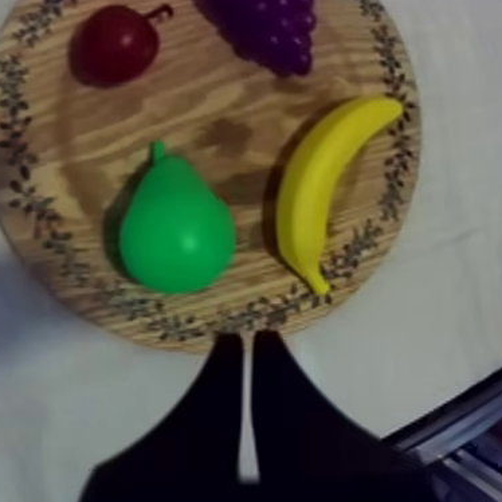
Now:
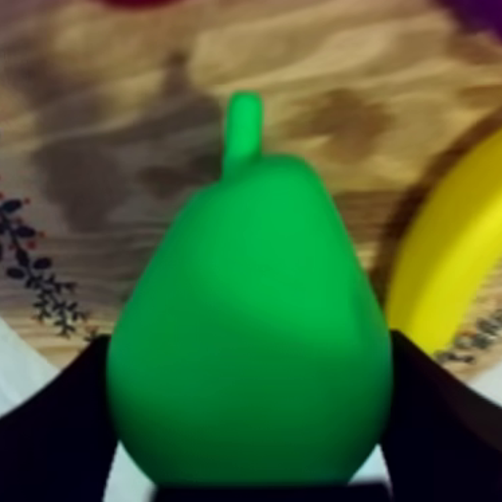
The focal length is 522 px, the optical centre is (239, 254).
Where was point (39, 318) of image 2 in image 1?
[65, 275]
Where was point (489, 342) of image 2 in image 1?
[357, 261]
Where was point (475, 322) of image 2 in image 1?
[343, 247]
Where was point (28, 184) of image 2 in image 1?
[57, 187]
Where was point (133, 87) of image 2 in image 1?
[111, 130]
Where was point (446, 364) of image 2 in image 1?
[331, 280]
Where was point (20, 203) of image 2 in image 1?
[52, 199]
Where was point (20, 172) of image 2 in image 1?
[52, 180]
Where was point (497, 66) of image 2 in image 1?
[306, 92]
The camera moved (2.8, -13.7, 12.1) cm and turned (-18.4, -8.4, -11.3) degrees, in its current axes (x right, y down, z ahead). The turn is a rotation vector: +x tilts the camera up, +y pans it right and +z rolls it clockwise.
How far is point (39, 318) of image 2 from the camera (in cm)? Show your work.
Match in image 1: (65, 275)
Lens distortion: too large to triangulate
Depth ≈ 20.7 cm
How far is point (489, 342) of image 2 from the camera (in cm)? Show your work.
Match in image 1: (357, 261)
Lens distortion: too large to triangulate
Depth ≈ 23.8 cm
